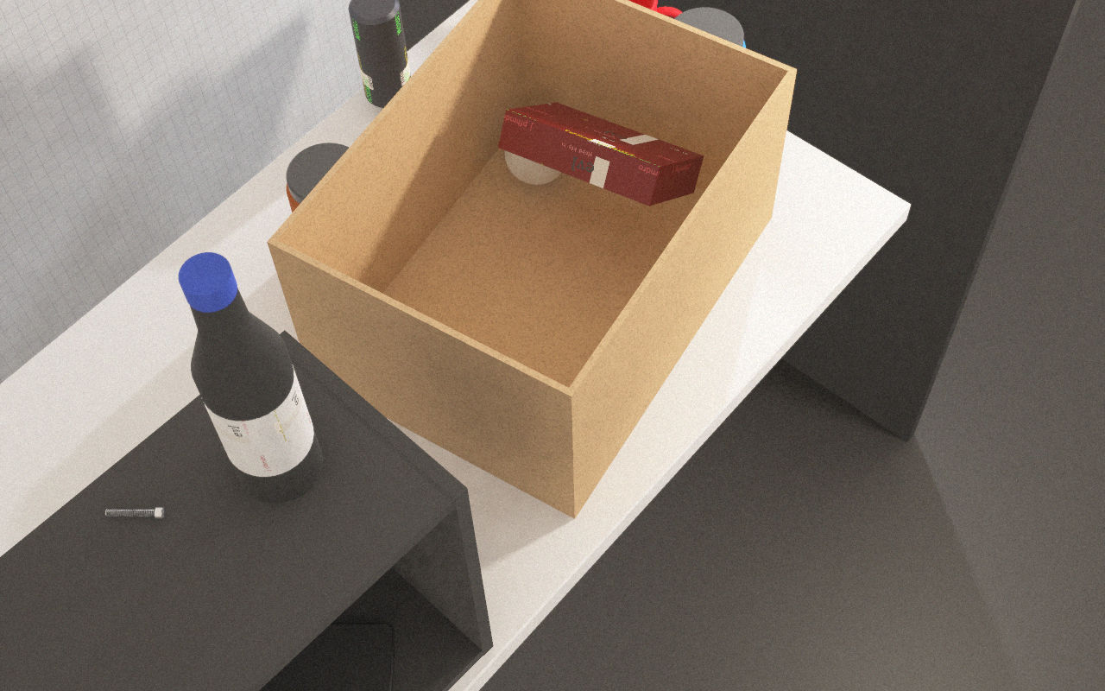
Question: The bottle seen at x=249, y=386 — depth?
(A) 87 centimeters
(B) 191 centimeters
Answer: (A) 87 centimeters

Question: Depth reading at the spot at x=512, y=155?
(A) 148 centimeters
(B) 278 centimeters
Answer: (A) 148 centimeters

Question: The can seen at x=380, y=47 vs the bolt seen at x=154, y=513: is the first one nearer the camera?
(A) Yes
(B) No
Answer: (B) No

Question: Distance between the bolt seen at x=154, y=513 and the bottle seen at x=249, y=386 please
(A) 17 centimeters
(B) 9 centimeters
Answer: (A) 17 centimeters

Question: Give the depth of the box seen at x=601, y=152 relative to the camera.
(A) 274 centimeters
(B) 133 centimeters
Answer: (B) 133 centimeters

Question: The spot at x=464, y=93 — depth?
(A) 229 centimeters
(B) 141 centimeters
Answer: (B) 141 centimeters

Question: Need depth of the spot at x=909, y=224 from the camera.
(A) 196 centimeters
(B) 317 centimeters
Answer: (A) 196 centimeters

